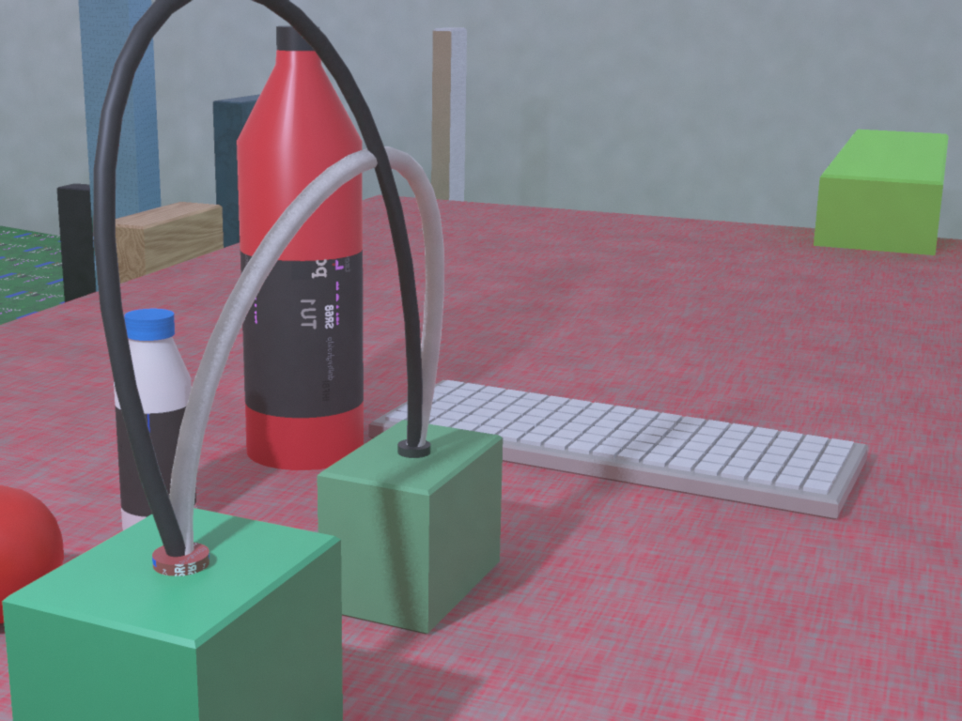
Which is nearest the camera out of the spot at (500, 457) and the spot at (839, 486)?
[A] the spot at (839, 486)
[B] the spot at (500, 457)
[B]
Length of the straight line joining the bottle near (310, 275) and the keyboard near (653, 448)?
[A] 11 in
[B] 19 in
[A]
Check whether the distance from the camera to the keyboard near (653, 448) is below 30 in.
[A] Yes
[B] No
[B]
